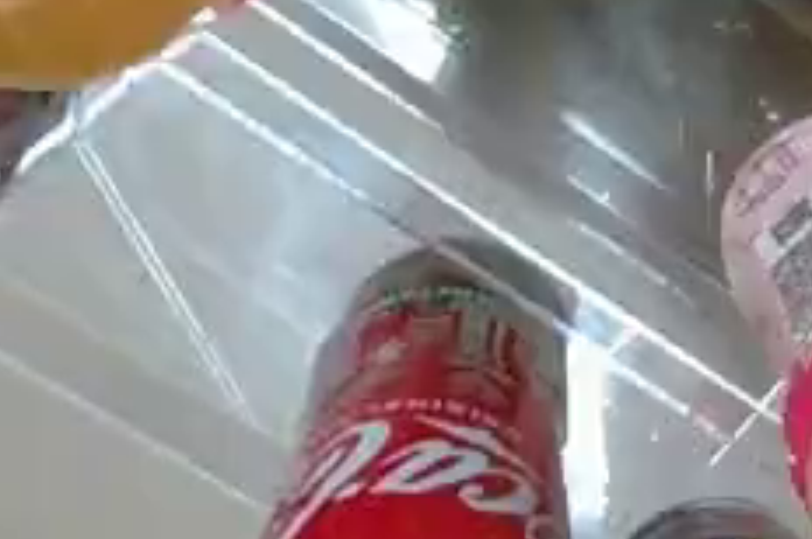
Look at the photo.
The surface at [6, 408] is zero centimetres above the table.
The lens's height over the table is forty-four centimetres.
